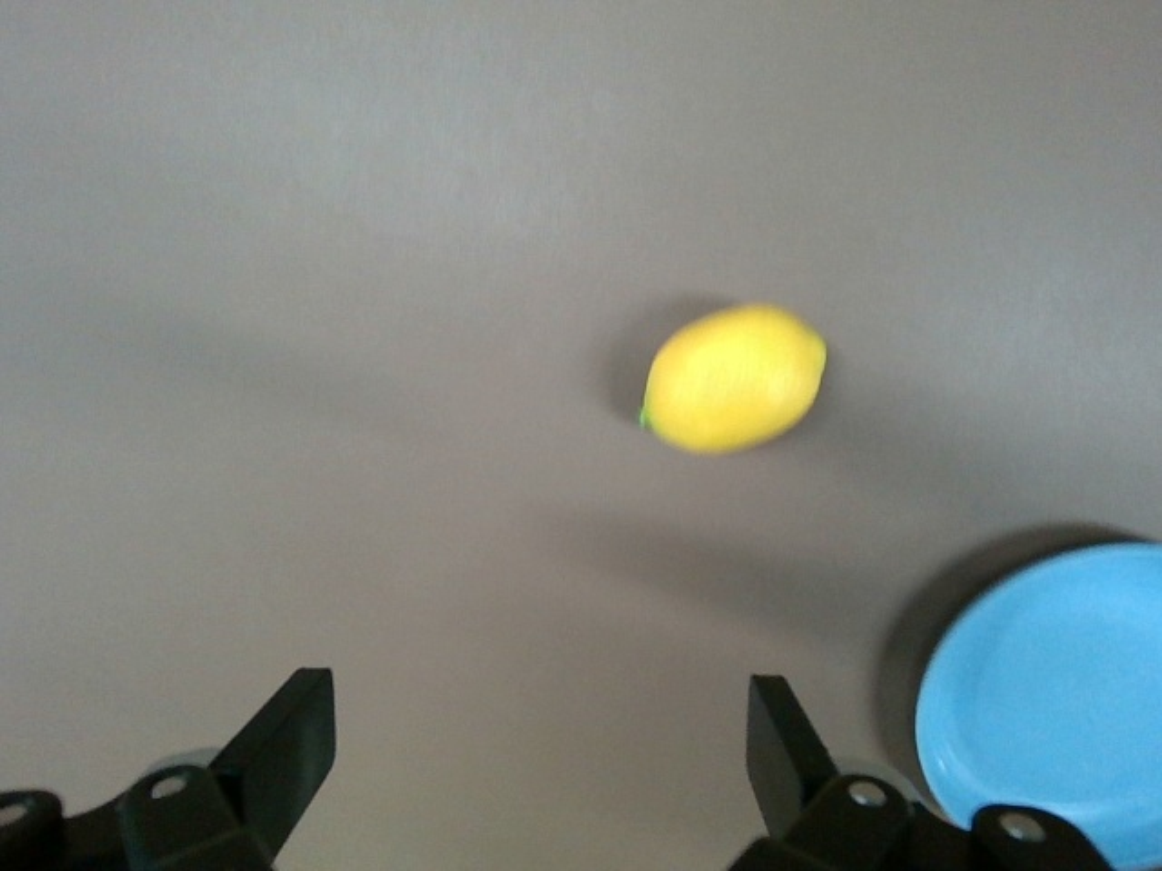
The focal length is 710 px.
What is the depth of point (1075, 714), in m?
0.39
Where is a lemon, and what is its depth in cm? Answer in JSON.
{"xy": [736, 376], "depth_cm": 31.2}
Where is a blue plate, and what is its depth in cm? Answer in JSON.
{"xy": [1039, 708], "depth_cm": 39.4}
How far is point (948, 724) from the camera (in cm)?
39.8
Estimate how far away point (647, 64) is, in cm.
33.6
